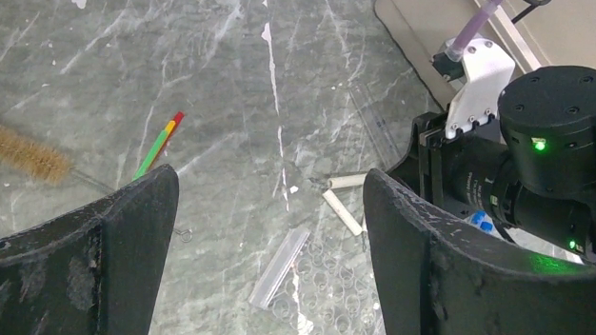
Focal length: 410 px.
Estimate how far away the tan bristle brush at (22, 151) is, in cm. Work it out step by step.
True span ≈ 2.4 cm
Opposite edges: (15, 169), (28, 138)
Span in the image = √((28 − 15)² + (169 − 138)²) = 34 px
Depth = focal length × true span ÷ span in the image = 410 × 2.4 ÷ 34 = 28.9 cm
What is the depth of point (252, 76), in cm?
41.3
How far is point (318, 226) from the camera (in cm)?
40.1
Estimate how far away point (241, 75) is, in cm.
40.9
